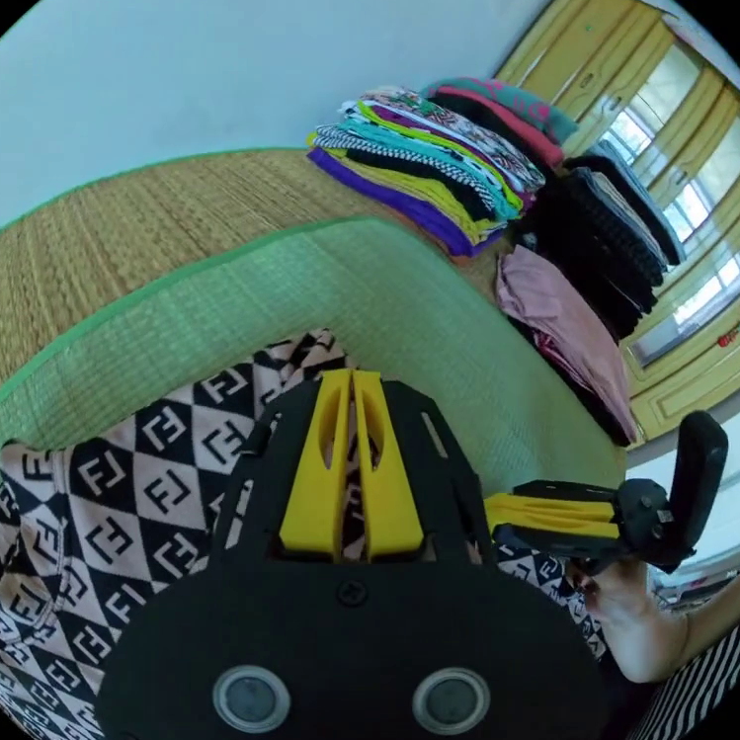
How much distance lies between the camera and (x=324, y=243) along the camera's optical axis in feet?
1.20

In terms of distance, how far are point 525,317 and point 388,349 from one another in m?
0.32

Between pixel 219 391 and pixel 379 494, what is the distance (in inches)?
6.63

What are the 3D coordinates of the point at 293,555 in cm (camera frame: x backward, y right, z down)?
(-5.9, -1.9, 4.7)

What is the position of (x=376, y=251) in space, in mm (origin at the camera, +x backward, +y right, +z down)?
(-410, 12, -184)

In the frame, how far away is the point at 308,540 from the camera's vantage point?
0.196 feet

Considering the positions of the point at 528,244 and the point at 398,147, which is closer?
the point at 398,147

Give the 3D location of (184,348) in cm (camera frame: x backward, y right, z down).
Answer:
(-21.1, -16.3, -2.1)

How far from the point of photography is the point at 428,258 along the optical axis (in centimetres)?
47.0

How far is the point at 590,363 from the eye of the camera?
0.49 meters

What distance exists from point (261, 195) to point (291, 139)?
30.2cm

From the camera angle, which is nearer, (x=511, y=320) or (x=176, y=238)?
(x=176, y=238)

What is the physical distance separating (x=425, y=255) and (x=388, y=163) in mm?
198

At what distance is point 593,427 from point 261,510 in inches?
25.34

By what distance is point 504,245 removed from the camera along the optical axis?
67.4cm

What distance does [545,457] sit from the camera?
340mm

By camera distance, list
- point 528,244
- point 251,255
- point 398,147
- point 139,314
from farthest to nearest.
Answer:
1. point 528,244
2. point 398,147
3. point 251,255
4. point 139,314

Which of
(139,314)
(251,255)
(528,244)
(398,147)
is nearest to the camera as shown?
(139,314)

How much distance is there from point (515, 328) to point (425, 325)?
0.23 m

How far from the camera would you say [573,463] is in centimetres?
36.8

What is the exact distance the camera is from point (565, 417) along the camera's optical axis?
421 mm

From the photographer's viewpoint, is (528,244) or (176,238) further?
(528,244)

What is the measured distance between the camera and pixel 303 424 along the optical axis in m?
0.09
